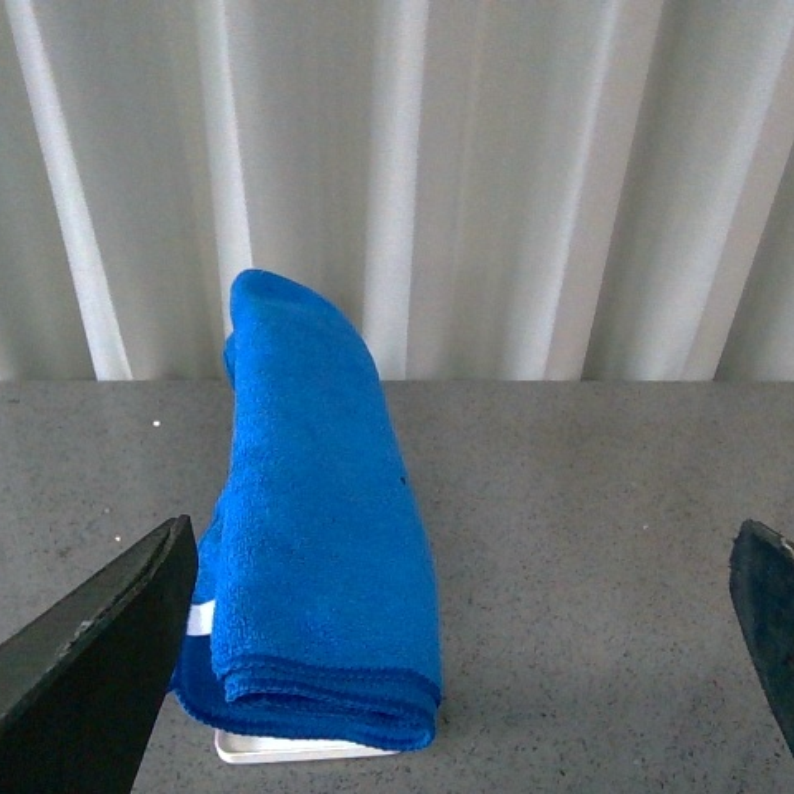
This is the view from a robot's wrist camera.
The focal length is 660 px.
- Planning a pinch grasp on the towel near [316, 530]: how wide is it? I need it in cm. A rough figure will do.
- approx. 11 centimetres
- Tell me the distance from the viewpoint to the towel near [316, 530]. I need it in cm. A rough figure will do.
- approx. 32 centimetres
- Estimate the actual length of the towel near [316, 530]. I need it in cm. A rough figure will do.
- approx. 28 centimetres
